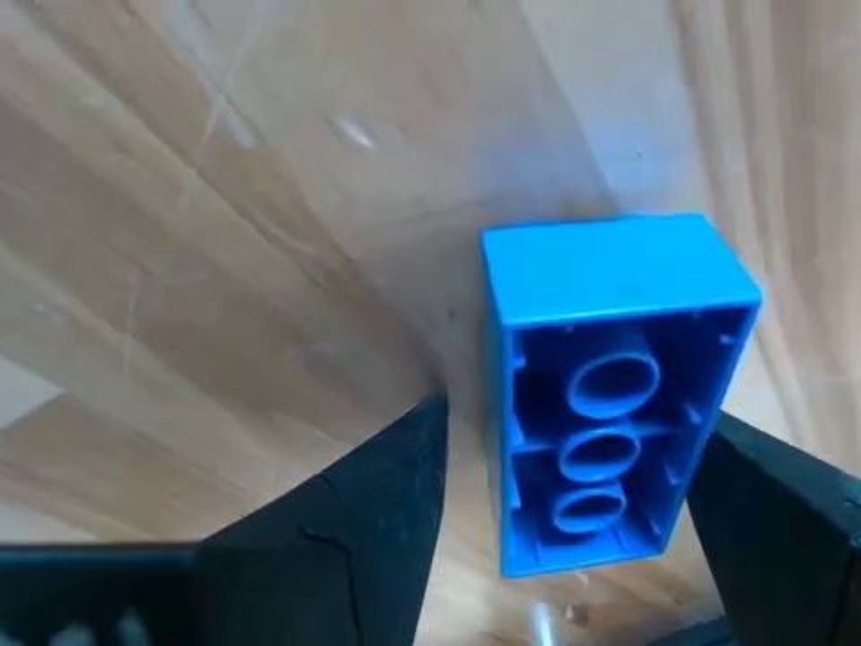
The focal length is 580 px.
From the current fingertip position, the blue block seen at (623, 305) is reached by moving 0.002 m right, 0.035 m up and 0.033 m back.
